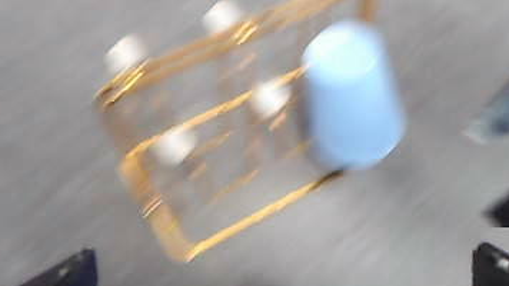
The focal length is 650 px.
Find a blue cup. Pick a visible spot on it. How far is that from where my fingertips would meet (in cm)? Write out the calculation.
Where the fingertips would meet: at (284, 267), depth ~ 13.3 cm
Blue cup: at (355, 113), depth ~ 52.3 cm
Forward = object depth - fingertip depth = 52.3 - 13.3 = 39.0 cm
Right of the fingertips ~ 5.7 cm
Down from the fingertips ~ -4.6 cm
Straight-line distance = sqrt(forward**2 + right**2 + down**2) = sqrt(39.0**2 + 5.7**2 + (-4.6)**2) = 39.7 cm
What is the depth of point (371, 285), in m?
0.552
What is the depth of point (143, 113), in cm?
66.3
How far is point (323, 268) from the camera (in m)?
0.562
